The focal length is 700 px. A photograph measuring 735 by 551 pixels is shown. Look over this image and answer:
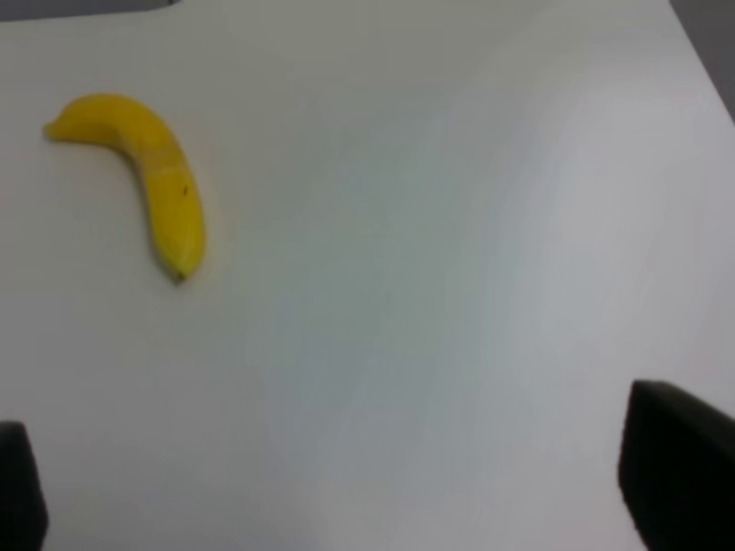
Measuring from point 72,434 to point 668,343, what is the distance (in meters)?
0.34

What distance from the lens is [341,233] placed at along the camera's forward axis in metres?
0.46

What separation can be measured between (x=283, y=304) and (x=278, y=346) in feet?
0.10

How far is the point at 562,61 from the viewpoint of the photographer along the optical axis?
55.8 cm

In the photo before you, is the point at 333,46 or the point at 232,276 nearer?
the point at 232,276

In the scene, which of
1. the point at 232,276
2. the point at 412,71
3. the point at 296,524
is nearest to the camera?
the point at 296,524

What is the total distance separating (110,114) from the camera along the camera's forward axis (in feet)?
1.59

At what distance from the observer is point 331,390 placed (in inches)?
15.77

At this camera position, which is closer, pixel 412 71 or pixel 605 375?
pixel 605 375

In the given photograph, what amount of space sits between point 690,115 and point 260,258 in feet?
1.09

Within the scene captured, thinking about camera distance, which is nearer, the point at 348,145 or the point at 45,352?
the point at 45,352

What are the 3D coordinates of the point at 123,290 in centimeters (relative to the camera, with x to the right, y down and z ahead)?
(-15.5, 0.0, 43.9)

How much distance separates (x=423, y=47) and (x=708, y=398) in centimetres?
34.0

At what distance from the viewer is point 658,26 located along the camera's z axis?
582mm

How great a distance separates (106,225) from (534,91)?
32.6 cm

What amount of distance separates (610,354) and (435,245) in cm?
12.7

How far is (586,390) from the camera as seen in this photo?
401 millimetres

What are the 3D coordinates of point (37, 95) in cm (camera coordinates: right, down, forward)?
(-25.4, -14.7, 53.6)

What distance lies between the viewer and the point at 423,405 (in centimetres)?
39.6

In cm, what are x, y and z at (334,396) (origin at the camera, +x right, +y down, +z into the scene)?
(-2.2, 6.0, 39.9)

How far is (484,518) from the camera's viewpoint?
36.1 centimetres

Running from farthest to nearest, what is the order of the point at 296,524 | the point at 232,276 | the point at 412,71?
the point at 412,71 > the point at 232,276 > the point at 296,524

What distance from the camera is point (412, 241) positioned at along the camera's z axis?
1.509ft
